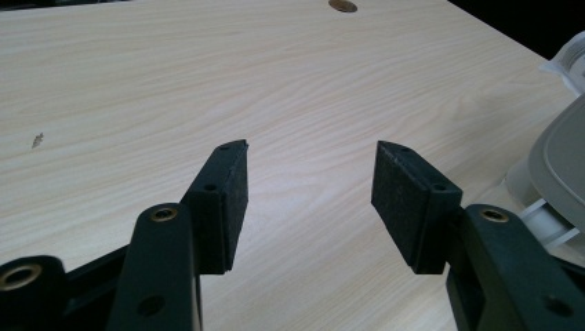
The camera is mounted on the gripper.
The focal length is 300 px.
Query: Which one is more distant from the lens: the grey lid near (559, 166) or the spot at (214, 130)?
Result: The spot at (214, 130) is farther.
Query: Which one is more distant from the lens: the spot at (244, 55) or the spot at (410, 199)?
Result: The spot at (244, 55) is farther.
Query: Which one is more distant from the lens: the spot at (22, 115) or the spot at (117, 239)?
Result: The spot at (22, 115) is farther.
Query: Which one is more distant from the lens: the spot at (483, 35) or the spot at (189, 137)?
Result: The spot at (483, 35) is farther.
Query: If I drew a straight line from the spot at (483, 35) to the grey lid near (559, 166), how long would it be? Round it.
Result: Straight line: 19 inches.
